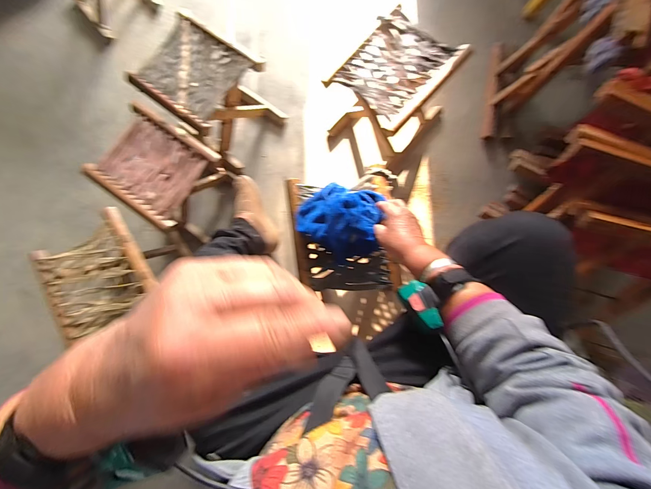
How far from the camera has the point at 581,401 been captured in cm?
24.7

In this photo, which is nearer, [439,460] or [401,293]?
[439,460]

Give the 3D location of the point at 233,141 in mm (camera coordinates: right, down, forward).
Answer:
(-297, -333, 924)

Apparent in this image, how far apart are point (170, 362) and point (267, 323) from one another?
0.133 ft

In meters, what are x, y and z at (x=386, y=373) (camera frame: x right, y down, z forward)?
(0.089, 0.187, 0.415)

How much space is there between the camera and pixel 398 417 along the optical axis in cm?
25.0

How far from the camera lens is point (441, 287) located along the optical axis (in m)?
0.395

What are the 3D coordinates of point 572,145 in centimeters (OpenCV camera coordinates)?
(42.9, -17.2, 49.9)

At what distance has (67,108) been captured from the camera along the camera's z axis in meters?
1.054

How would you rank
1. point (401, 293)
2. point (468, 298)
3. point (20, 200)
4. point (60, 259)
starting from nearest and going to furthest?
point (468, 298)
point (401, 293)
point (60, 259)
point (20, 200)

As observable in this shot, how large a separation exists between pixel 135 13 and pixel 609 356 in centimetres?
179.0

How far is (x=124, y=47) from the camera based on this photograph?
1011mm

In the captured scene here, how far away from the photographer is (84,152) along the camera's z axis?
3.281ft

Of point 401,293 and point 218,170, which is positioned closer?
point 401,293

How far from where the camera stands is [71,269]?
655mm

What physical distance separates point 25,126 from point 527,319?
59.22 inches

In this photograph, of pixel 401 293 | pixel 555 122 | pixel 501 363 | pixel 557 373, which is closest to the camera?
pixel 557 373

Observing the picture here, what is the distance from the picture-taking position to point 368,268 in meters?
0.612

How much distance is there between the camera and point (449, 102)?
0.862m

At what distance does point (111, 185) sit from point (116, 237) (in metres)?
0.128

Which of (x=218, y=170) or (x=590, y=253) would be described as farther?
(x=218, y=170)

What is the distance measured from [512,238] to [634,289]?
0.406 m

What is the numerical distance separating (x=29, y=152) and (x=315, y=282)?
1140 mm
